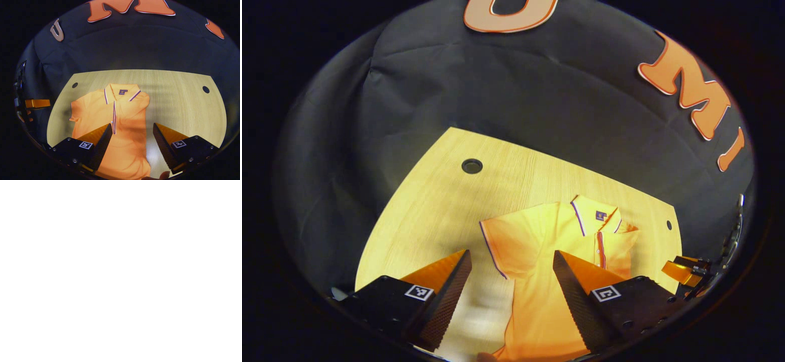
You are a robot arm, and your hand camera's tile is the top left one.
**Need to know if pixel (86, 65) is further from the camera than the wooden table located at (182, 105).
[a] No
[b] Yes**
[b]

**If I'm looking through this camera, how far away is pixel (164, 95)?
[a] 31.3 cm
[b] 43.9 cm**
[a]

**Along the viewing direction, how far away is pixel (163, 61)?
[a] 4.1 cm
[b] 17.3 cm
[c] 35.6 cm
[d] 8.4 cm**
[c]

